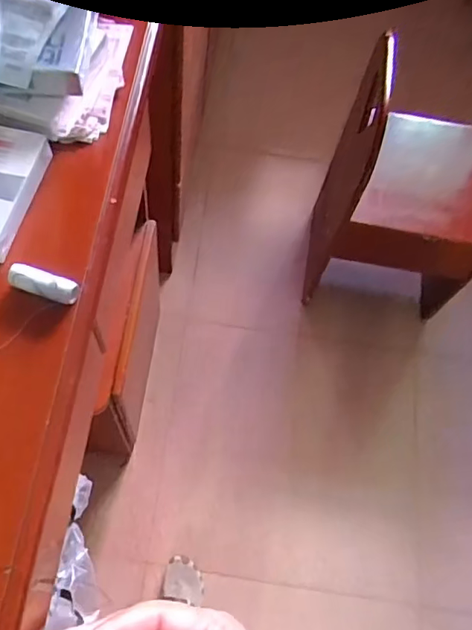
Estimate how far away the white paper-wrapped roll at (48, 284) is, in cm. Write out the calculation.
Edge pixels: (8, 272), (78, 296)
Real span ≈ 6.3 cm
Span in pixels = √((78 − 8)² + (296 − 272)²) = 74 px
Focal length ≈ 500 px
Distance = focal length × real span ÷ span in pixels = 500 × 6.3 ÷ 74 = 42.6 cm
